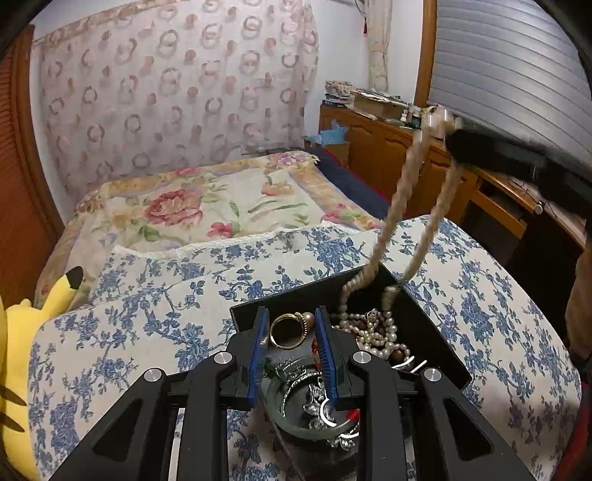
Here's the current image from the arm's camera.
[request] the blue floral quilt at column 141, row 300 vs the spot at pixel column 165, row 342, which is further away
[reply] Farther: the blue floral quilt at column 141, row 300
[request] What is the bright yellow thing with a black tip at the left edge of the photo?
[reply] It looks like part of a yellow plush toy with a black-tipped ear.
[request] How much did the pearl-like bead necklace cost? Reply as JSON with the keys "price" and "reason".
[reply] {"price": null, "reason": "The photo doesn't show what it cost."}
[request] From where this photo was taken, how far away is the spot at pixel column 421, row 186 (cm)?
[reply] The depth is 128.4 centimeters.
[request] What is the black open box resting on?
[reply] The black box is resting on a white cloth with a blue floral pattern.
[request] Please estimate how far the spot at pixel column 126, row 365 lies from the spot at pixel column 410, row 137. Use cm.
[reply] They're about 161.1 centimeters apart.
